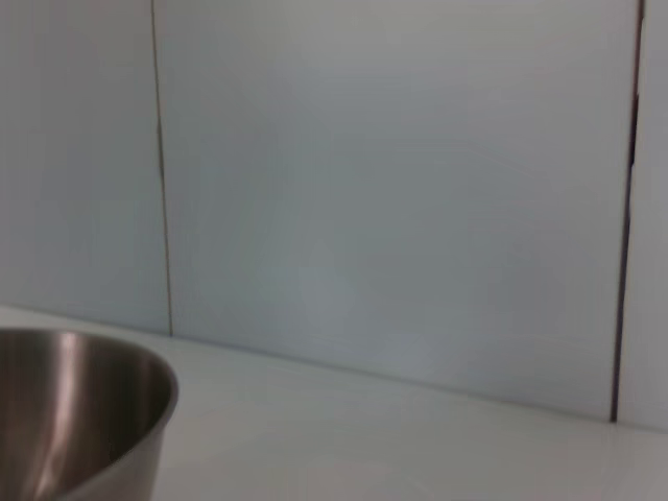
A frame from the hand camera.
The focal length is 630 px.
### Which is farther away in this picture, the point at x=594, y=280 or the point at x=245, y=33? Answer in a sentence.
That would be the point at x=245, y=33.

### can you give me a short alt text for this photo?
shiny metal bowl in front of pale panels

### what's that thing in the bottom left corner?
it's a shiny metal bowl, partly cut off by the edge of the picture.

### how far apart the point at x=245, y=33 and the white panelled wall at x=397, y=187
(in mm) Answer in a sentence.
They're about 188 millimeters apart.

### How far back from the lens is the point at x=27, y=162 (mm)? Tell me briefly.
Roughly 695 millimeters.

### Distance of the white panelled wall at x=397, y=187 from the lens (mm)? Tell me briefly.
Maybe 502 millimeters.

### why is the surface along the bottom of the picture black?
it's not black, it's white

